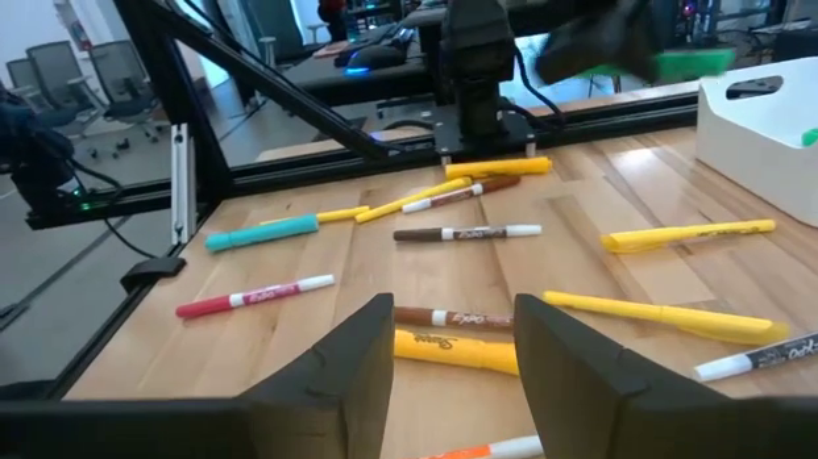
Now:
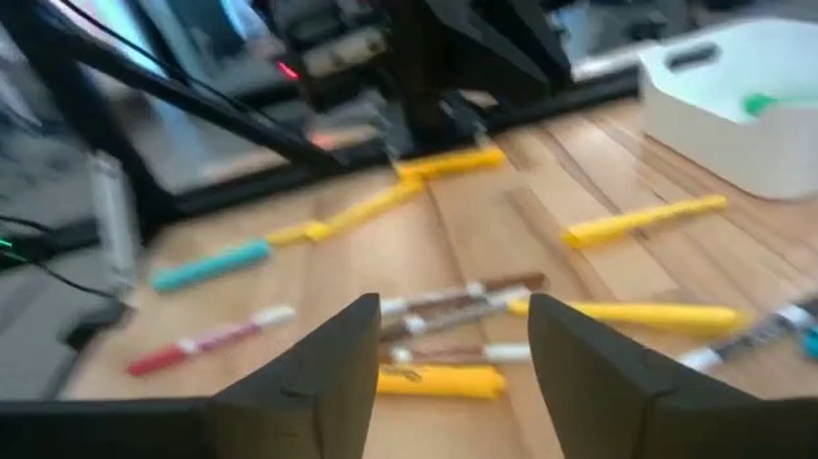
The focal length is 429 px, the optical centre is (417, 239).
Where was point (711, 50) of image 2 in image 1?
[774, 82]
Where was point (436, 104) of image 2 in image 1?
[493, 114]
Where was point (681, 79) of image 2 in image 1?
[739, 106]
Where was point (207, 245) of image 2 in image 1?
[260, 216]
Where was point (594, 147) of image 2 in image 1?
[643, 167]
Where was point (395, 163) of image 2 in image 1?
[446, 163]
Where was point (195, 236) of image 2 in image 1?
[250, 207]
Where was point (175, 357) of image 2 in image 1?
[222, 307]
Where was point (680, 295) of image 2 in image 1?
[717, 305]
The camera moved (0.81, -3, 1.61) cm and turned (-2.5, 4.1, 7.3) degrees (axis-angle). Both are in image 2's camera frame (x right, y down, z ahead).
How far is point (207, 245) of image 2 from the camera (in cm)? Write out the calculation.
Match in image 1: (260, 216)
Lens distortion: small
With the camera's turn undone = (260, 216) rotated by (2.5, -4.1, -7.3) degrees = (221, 219)
Disparity in y = 219 - 245 = -26 px
Pixels from centre = 219 - 239 = -20 px
Depth = (focal length * move down - pixels from centre * move ahead) / disparity = (429 * (-3) - (-20) * 1.61) / (-26) = (-1287 - (-32.2)) / (-26) = -1254.8 / (-26) = 48.3 cm
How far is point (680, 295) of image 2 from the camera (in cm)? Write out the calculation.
Match in image 1: (717, 305)
Lens distortion: small
With the camera's turn undone = (717, 305) rotated by (2.5, -4.1, -7.3) degrees = (677, 249)
Disparity in y = 249 - 295 = -46 px
Pixels from centre = 249 - 239 = 10 px
Depth = (focal length * move down - pixels from centre * move ahead) / disparity = (429 * (-3) - 10 * 1.61) / (-46) = (-1287 - 16.1) / (-46) = -1303.1 / (-46) = 28.3 cm
